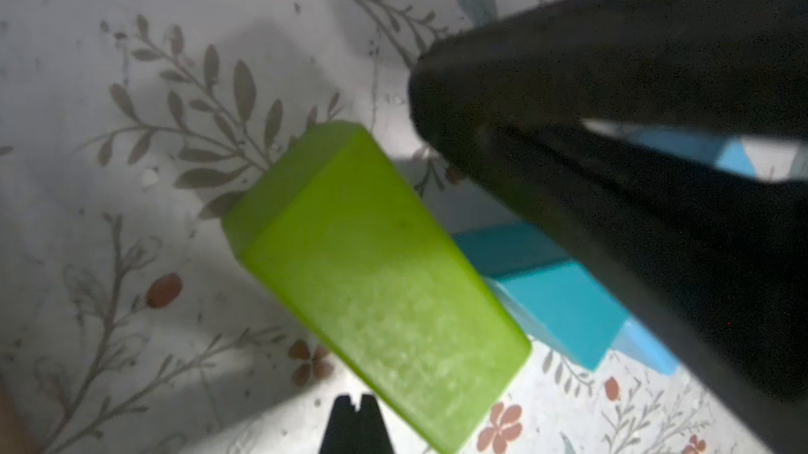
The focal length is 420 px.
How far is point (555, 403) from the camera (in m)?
0.134
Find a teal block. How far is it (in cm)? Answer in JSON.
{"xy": [551, 304], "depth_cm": 9.0}
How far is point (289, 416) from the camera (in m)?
0.101
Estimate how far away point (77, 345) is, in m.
0.082
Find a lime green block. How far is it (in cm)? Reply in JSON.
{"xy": [376, 282], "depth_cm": 7.2}
